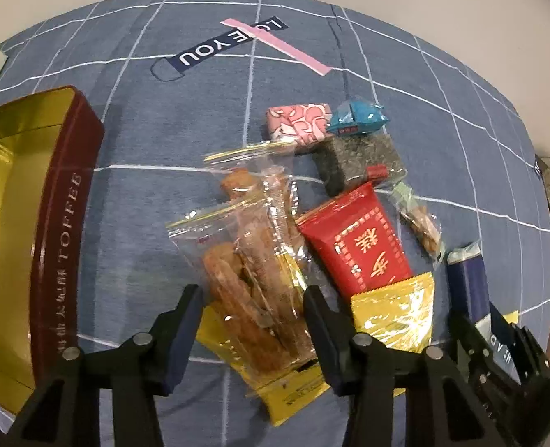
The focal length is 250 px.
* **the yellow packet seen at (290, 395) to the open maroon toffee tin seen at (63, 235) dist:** 0.17 metres
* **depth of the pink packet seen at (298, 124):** 0.16 metres
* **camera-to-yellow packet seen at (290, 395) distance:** 0.13 metres
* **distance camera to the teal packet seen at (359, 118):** 0.15 metres
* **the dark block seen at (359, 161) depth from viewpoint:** 0.16 metres
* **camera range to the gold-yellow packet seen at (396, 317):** 0.14 metres
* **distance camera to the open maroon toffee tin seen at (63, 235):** 0.12 metres
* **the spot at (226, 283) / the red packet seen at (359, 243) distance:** 0.08 metres
